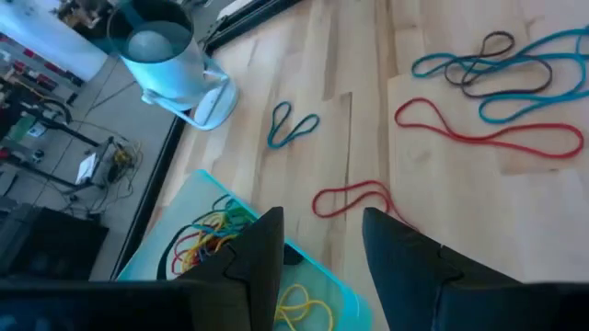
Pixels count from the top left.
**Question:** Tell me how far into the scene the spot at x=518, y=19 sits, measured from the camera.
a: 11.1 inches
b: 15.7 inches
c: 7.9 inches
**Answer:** a

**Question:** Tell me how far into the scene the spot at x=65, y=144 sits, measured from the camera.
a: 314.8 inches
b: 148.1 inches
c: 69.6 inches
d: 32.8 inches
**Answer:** b

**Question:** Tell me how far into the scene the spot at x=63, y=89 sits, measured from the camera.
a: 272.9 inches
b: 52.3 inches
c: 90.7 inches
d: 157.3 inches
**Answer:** d

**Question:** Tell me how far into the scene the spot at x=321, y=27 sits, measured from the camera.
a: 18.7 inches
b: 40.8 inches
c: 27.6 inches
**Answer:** a

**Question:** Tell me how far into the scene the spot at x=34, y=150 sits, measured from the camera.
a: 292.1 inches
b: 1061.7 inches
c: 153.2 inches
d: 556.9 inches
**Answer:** c

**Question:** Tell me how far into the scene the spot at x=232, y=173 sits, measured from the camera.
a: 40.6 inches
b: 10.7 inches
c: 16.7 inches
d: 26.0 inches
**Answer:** c

